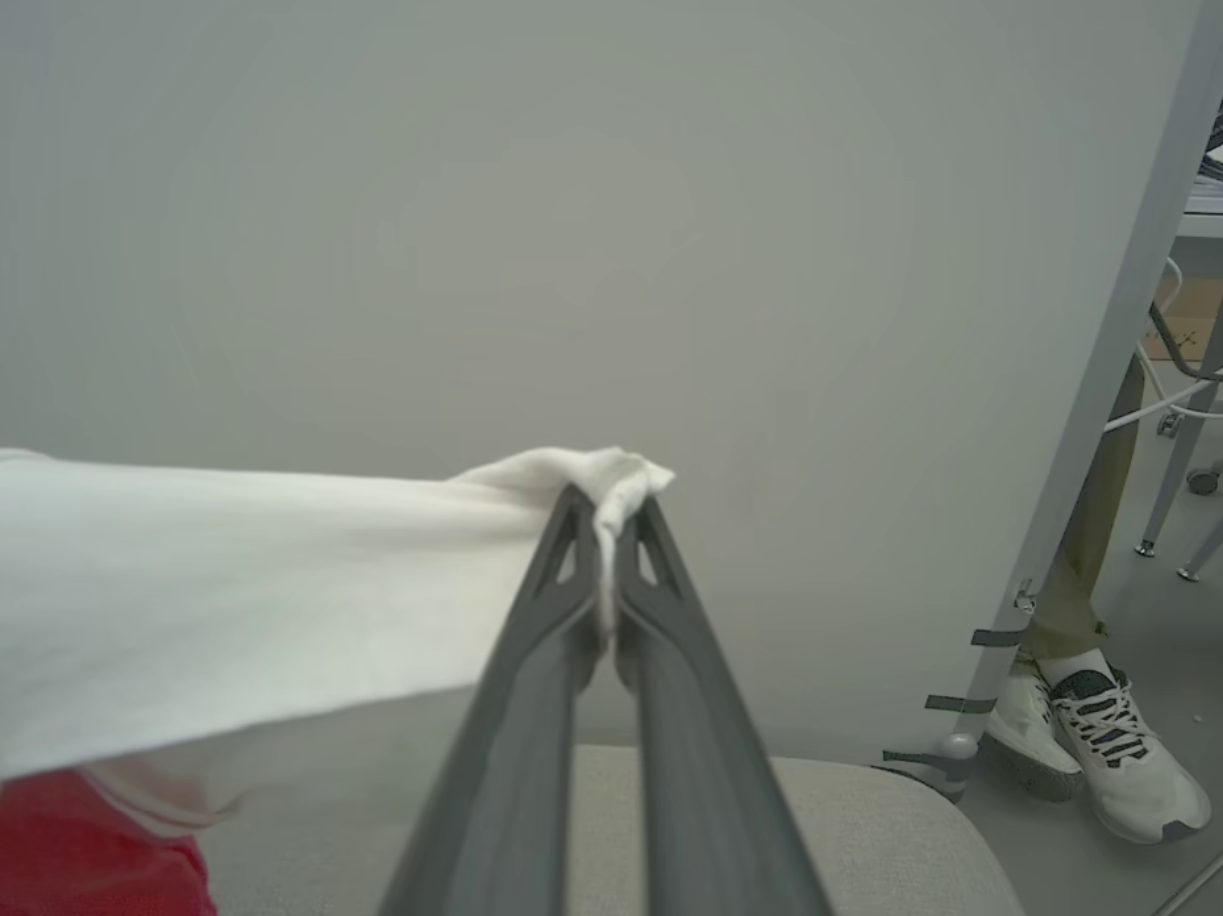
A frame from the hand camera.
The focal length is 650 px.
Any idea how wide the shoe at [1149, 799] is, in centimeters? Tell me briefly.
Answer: For the shoe at [1149, 799], the width is 10 centimeters.
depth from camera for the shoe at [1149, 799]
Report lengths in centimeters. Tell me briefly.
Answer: The depth of the shoe at [1149, 799] is 72 centimeters.
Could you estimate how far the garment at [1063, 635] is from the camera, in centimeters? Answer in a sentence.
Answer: From the viewpoint of this photo, the garment at [1063, 635] is 82 centimeters away.
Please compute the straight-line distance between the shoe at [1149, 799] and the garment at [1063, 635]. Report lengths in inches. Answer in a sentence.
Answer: A straight line from the shoe at [1149, 799] to the garment at [1063, 635] would be 8 inches long.
